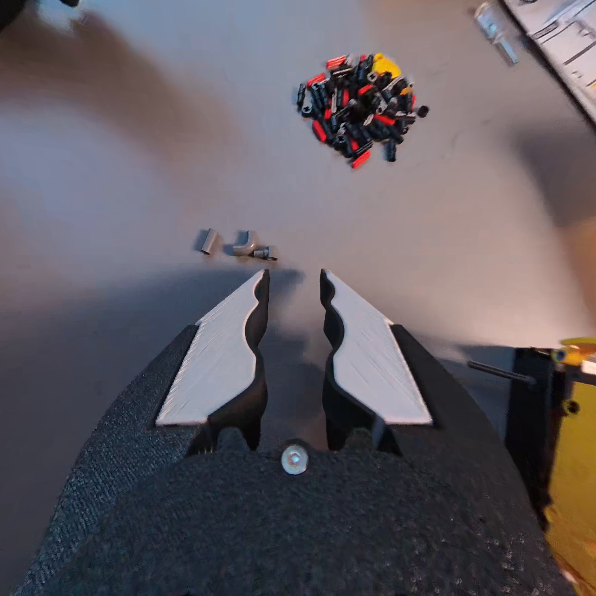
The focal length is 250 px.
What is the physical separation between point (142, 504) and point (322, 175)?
0.19 meters

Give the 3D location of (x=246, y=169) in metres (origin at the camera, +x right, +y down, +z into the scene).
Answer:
(-0.037, -0.092, 0.180)

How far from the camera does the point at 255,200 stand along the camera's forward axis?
176 mm

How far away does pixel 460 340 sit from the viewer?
0.16 metres

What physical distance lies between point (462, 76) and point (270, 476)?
299 mm

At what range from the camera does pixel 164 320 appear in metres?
0.16

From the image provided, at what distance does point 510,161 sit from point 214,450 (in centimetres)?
26.4

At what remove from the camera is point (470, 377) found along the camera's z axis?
0.522ft

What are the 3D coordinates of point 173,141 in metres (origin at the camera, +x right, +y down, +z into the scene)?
(-0.090, -0.113, 0.181)

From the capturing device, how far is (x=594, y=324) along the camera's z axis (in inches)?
6.63

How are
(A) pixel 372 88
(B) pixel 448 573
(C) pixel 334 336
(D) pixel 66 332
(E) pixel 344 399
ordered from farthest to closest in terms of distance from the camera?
(A) pixel 372 88 > (D) pixel 66 332 > (C) pixel 334 336 > (E) pixel 344 399 > (B) pixel 448 573

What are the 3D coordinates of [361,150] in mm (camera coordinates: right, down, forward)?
(46, -107, 181)

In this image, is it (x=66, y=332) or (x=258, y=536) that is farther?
(x=66, y=332)

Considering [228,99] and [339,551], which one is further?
[228,99]

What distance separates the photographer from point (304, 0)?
21.1cm

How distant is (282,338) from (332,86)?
190 mm

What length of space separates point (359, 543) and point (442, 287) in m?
0.16

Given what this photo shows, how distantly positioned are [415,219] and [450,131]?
8.1 centimetres

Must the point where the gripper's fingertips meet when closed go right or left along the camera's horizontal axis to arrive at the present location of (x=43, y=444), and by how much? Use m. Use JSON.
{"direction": "left", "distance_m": 0.145}

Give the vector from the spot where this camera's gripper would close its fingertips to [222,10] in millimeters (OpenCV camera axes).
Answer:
(-62, -222, 52)

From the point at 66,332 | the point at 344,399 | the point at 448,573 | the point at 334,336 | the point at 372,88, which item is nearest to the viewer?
the point at 448,573

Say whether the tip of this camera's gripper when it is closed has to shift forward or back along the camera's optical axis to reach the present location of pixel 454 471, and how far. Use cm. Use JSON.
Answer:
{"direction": "back", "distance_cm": 9.9}

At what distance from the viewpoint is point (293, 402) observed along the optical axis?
152 mm

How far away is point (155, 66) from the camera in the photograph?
192 mm

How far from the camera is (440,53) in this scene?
0.21 m

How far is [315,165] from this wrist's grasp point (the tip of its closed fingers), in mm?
89
